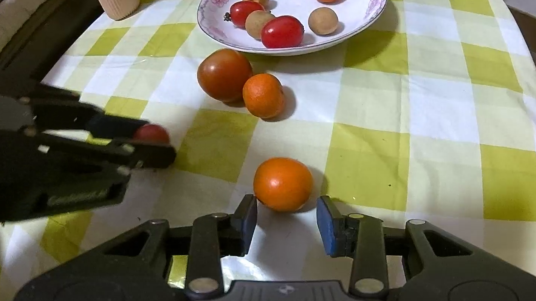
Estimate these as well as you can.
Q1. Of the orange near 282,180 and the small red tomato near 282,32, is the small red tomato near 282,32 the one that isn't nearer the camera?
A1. Yes.

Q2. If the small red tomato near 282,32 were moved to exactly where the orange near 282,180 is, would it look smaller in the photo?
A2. No.

